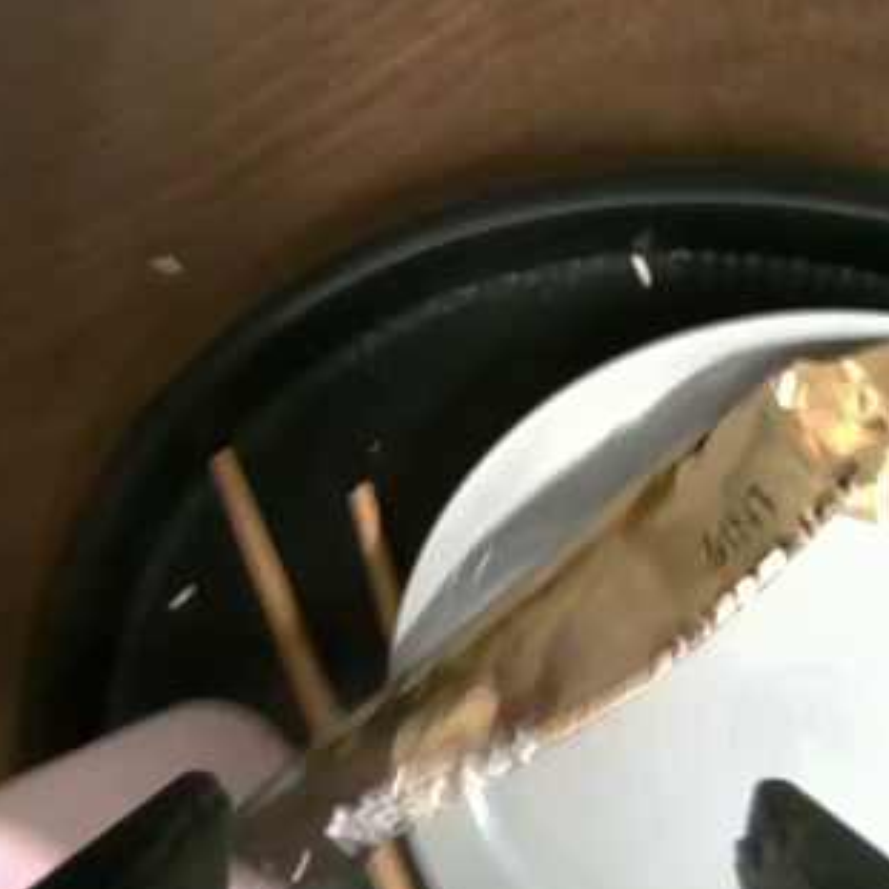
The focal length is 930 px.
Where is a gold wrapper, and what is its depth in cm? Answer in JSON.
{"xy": [804, 458], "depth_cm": 17.9}
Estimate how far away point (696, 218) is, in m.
0.186
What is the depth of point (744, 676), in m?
0.212
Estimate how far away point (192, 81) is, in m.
0.234
